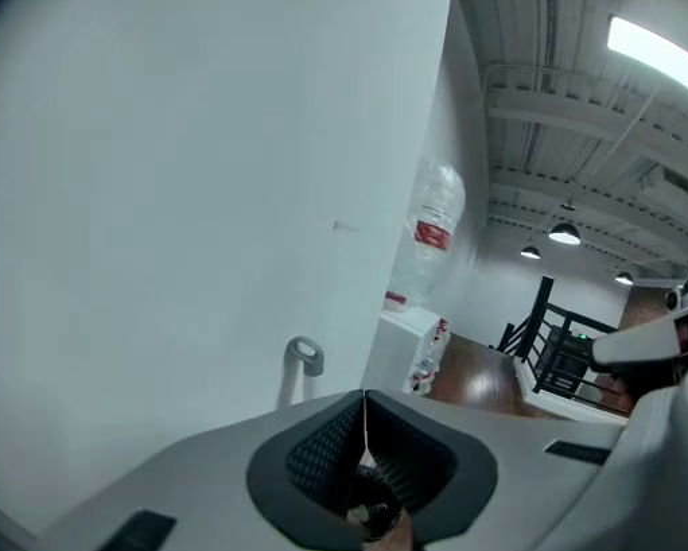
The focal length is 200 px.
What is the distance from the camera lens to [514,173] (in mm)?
2866

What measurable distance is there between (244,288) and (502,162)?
4.494 metres

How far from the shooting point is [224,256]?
0.128 metres

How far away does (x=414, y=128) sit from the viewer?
0.269 metres

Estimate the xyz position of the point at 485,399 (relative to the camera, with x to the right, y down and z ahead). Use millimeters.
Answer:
(1341, 1192, 1474)

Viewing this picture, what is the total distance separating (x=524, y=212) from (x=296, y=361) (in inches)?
227.55

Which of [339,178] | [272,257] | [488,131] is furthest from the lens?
[488,131]

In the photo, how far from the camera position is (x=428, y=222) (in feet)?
1.674

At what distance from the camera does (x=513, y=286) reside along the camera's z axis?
3.928 m

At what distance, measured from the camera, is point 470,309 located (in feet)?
14.585

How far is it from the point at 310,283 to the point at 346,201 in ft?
0.302

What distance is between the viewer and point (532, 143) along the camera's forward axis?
1.974 meters

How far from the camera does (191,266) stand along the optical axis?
11.3 cm

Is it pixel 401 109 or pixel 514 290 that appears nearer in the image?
pixel 401 109

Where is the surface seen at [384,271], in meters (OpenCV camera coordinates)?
(0.064, -0.007, 0.318)

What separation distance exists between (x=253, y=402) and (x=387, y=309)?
444 mm

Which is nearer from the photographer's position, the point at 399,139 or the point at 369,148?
the point at 369,148

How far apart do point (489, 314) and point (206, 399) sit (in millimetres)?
5500

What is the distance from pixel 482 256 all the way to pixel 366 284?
5.341m

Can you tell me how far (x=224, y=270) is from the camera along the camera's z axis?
130mm

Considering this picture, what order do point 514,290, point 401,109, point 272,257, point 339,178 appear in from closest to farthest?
point 272,257
point 339,178
point 401,109
point 514,290

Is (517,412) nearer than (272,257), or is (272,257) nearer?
(272,257)

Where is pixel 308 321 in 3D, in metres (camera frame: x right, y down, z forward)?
(-0.037, 0.048, 0.211)
